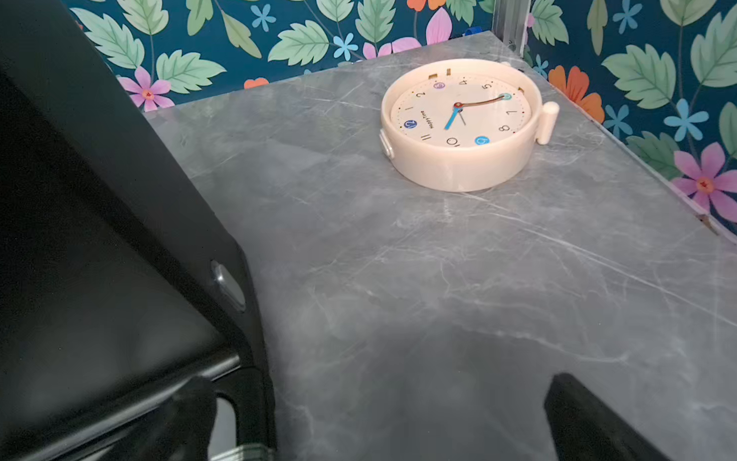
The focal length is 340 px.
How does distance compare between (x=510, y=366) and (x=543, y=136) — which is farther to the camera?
(x=543, y=136)

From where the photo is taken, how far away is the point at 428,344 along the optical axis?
18.9cm

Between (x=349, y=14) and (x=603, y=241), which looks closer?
(x=603, y=241)

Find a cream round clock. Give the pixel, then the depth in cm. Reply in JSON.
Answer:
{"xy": [457, 126], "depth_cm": 25.4}

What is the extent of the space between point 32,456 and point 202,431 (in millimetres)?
133

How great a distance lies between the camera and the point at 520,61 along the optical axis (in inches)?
15.18

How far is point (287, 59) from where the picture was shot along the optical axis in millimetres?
405

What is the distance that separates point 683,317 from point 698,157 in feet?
0.462

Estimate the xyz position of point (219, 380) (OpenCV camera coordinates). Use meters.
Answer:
(-0.072, 0.067, 0.170)

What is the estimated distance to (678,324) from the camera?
0.587ft

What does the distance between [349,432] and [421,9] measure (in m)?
0.413

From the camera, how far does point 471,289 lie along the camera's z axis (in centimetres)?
20.5

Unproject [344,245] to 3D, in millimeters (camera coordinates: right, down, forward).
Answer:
(-16, 8, 238)

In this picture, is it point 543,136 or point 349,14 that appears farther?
point 349,14

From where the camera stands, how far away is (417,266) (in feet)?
0.719

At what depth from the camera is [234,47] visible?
1.266 ft

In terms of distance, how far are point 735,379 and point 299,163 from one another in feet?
0.977

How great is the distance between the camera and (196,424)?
0.091m
